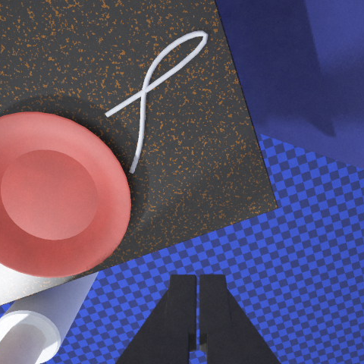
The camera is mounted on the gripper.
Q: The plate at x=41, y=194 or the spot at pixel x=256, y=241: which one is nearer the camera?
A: The plate at x=41, y=194.
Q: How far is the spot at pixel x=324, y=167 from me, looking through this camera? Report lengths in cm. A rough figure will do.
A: 131 cm.
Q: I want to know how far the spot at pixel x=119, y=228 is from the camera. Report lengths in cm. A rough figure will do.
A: 36 cm.
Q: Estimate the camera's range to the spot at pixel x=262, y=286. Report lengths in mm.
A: 1464 mm.
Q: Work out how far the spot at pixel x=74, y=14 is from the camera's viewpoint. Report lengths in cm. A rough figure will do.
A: 32 cm.
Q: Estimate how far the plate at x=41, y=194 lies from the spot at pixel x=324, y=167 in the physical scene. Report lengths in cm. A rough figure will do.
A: 126 cm.
